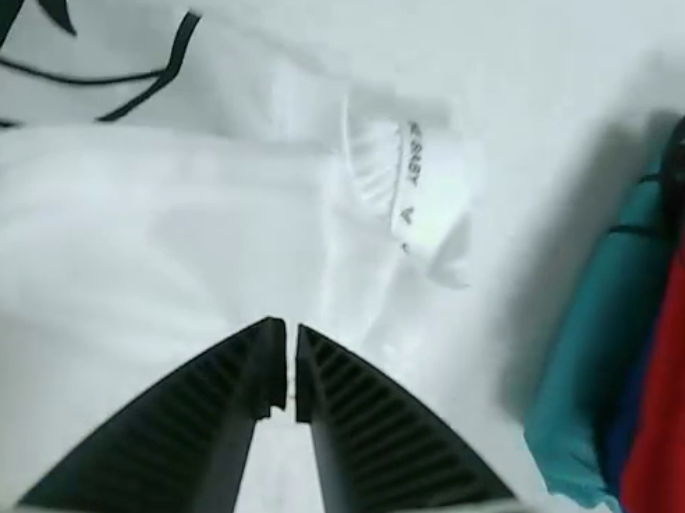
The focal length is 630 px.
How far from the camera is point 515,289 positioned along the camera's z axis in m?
0.226

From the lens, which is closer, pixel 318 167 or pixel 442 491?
pixel 442 491

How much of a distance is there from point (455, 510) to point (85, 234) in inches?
6.52

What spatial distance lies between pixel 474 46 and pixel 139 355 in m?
0.155

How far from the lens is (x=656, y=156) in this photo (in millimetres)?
222

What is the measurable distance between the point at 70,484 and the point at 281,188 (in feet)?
0.458

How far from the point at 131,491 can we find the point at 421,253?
0.151 m

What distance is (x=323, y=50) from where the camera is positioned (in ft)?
0.682

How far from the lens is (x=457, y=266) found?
0.730 ft

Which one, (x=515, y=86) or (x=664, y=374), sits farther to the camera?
(x=515, y=86)

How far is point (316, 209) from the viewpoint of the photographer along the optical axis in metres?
0.214

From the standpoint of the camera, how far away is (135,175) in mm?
205

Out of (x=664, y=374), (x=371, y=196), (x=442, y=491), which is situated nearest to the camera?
(x=442, y=491)

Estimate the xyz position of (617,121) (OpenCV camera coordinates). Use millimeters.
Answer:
(95, -47, 222)

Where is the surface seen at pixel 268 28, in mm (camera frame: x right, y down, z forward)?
(-24, -75, 205)

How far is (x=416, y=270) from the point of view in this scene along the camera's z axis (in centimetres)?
22.1

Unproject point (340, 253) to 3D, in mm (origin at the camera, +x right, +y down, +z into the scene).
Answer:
(-1, -1, 217)

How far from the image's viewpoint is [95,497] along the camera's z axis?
0.083 m

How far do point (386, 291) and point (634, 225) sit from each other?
0.278ft

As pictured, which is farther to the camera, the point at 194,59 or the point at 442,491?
the point at 194,59

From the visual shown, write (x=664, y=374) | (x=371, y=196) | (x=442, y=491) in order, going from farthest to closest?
(x=371, y=196) > (x=664, y=374) > (x=442, y=491)

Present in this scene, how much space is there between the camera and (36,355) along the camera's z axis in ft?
0.687

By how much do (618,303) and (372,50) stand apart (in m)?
0.117
